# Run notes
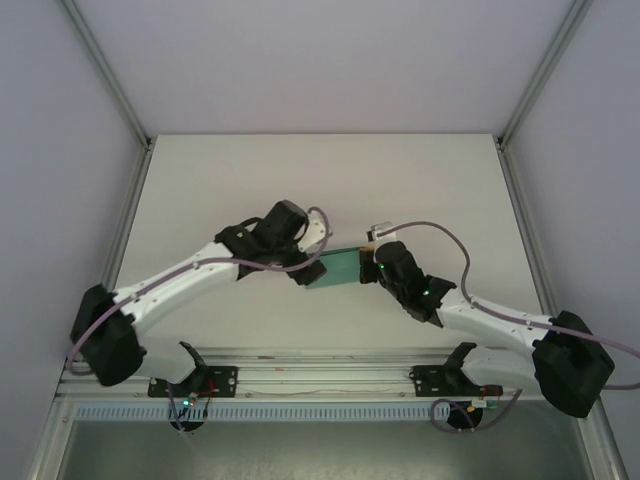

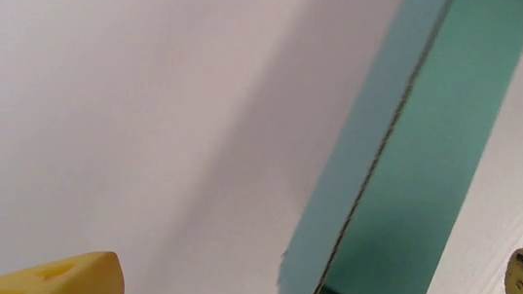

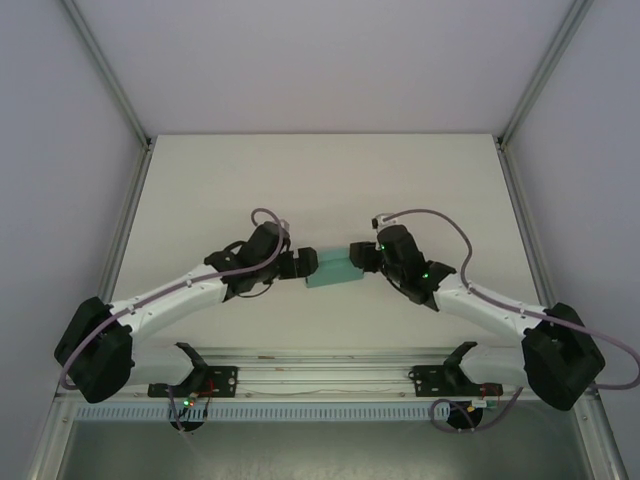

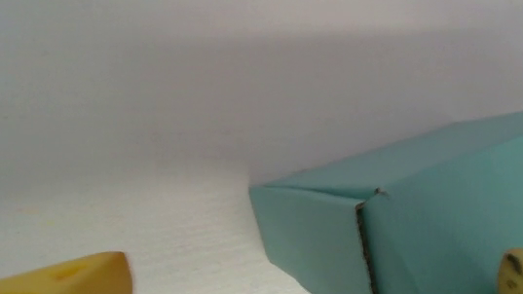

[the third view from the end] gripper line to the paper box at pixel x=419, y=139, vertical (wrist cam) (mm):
up 2
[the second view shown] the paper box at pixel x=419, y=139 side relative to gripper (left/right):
right
